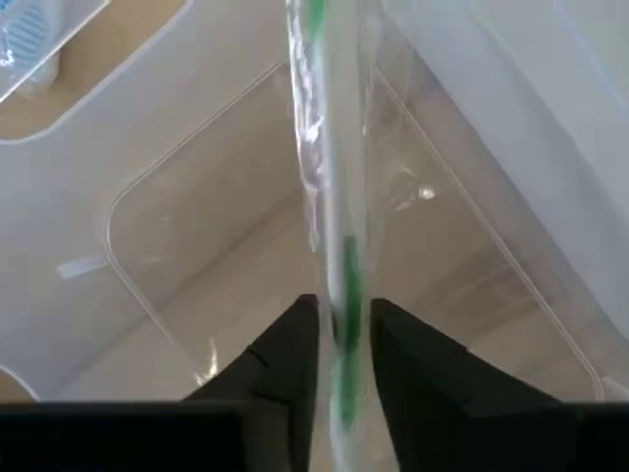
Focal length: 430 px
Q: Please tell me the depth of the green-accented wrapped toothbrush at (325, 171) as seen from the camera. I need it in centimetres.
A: 14.5
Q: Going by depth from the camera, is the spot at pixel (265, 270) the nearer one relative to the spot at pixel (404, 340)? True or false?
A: False.
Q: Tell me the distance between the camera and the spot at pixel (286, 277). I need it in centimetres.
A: 15.3
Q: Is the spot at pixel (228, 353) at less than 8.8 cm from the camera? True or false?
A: False.
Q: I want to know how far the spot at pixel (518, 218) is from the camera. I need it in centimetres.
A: 14.5
